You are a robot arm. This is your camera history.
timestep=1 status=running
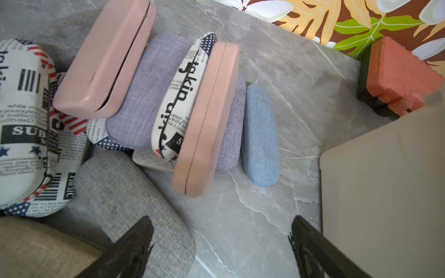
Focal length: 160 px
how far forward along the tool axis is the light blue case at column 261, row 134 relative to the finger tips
15.2 centimeters.
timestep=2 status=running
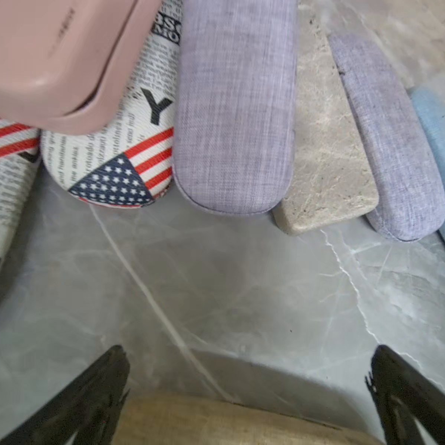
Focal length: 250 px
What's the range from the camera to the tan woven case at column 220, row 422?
11.3 centimeters.
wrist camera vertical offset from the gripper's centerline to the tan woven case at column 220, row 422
Down: 3.9 centimeters.
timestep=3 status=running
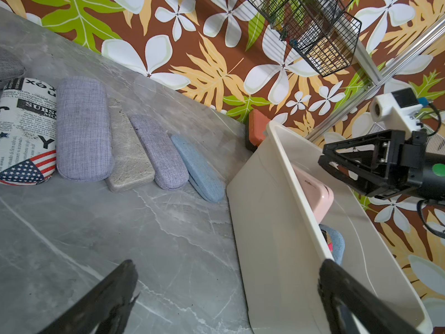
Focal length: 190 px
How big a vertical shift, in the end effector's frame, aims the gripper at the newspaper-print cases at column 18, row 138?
Up: 1.7 centimeters.
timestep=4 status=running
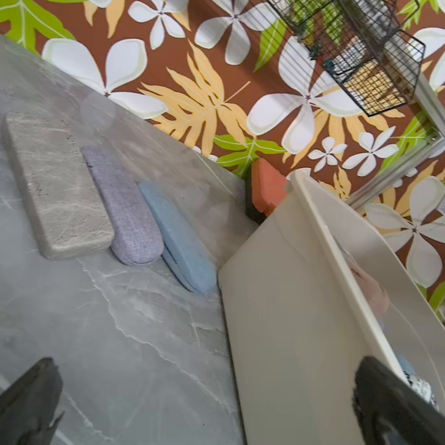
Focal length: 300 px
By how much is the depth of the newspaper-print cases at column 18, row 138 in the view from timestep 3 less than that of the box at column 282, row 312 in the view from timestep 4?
9.1 centimeters.
